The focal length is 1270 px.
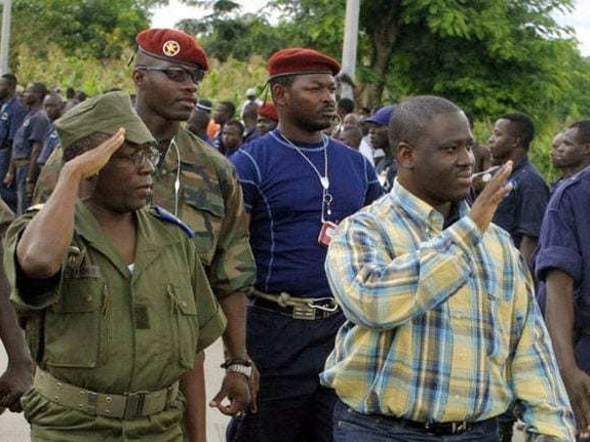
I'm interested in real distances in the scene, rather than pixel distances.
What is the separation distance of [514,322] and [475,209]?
0.53 metres

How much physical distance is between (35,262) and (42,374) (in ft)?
1.51

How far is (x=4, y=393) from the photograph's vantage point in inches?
176

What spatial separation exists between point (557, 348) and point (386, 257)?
1383 millimetres

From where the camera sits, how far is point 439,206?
3957 mm

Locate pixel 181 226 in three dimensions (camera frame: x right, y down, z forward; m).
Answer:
(-0.38, 0.02, 4.21)

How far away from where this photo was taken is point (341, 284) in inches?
149

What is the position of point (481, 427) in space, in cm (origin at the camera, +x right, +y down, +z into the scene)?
(57, 63, 391)

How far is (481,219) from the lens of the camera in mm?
3575

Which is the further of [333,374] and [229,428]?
[229,428]

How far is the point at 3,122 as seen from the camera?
18.1 metres

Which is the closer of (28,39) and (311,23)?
(311,23)

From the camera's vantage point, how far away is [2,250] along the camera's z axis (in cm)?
463

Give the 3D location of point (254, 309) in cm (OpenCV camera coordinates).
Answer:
(-17, 39, 557)

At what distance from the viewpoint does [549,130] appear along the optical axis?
2557 centimetres

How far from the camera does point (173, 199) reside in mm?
4979

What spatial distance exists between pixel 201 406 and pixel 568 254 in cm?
162

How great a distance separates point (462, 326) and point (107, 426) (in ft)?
3.62

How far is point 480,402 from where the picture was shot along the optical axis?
3.81m

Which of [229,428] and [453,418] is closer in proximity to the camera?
[453,418]

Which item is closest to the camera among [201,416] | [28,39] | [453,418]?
[453,418]

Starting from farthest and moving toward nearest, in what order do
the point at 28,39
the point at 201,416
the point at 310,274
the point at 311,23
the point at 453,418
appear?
the point at 28,39
the point at 311,23
the point at 310,274
the point at 201,416
the point at 453,418

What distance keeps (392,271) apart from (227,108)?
13.8 metres
